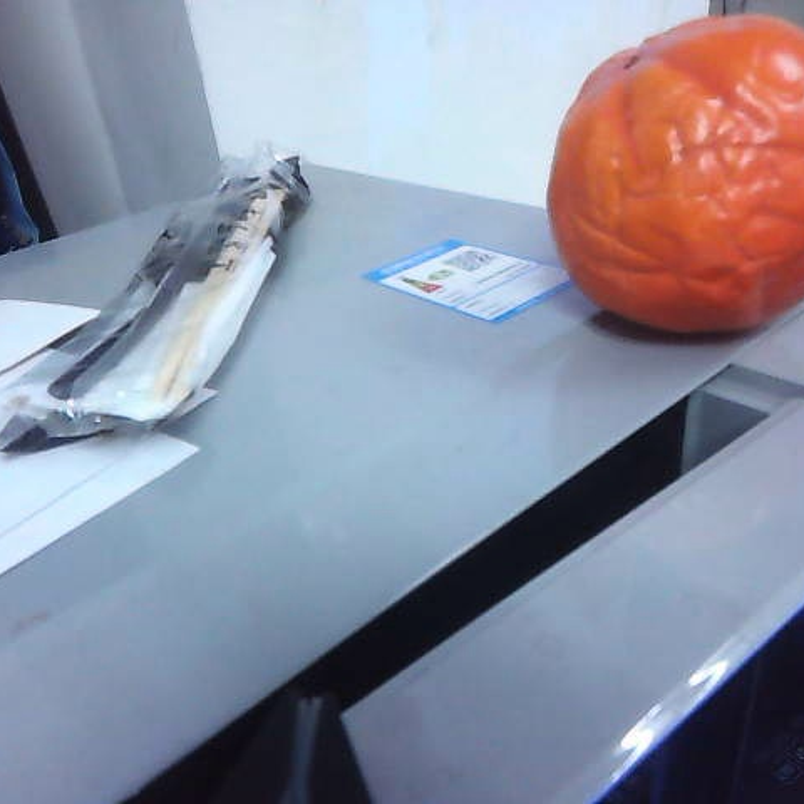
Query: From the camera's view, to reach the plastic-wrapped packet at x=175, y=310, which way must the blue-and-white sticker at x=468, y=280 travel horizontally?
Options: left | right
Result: left
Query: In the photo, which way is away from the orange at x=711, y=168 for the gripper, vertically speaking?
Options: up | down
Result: down
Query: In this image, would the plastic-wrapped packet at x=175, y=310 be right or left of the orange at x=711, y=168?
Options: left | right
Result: left
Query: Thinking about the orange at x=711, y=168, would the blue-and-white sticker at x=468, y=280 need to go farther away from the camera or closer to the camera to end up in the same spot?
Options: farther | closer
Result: closer
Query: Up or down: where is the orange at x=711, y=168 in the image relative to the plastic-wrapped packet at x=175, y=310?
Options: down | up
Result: up
